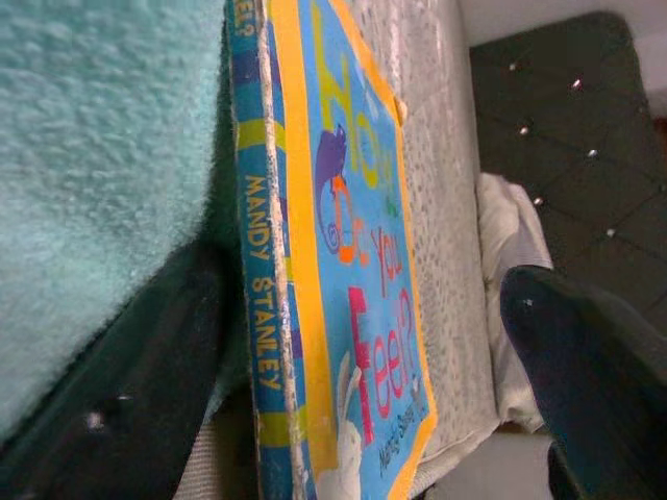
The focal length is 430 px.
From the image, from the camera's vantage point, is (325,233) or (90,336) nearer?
(90,336)

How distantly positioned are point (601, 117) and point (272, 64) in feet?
3.319

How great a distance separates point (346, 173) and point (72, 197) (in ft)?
0.299

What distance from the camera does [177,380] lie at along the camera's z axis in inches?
2.68

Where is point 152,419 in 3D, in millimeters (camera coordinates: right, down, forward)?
(-27, 25, 62)

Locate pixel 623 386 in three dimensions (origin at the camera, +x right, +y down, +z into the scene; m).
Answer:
(0.042, 0.020, 0.063)

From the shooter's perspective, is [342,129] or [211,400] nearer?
[211,400]

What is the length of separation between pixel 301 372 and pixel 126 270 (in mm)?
37

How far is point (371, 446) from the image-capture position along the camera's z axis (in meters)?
0.132

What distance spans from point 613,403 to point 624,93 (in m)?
1.053

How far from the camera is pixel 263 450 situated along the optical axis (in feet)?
0.252

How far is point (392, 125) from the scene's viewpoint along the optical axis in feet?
0.769

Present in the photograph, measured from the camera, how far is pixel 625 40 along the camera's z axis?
89.7cm

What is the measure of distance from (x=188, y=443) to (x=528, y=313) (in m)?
0.071

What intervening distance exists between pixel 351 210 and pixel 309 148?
41 mm

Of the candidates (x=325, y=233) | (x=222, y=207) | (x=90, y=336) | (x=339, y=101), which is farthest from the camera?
(x=339, y=101)

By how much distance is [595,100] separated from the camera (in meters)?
0.892

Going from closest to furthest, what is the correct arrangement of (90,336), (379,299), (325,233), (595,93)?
(90,336), (325,233), (379,299), (595,93)

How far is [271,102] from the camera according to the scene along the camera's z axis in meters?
0.082

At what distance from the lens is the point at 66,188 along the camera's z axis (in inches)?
2.33

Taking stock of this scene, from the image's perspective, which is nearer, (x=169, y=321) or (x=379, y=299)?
(x=169, y=321)

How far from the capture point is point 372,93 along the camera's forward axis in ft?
0.638

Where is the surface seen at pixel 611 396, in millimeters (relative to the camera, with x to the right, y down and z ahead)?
(42, 22, 65)
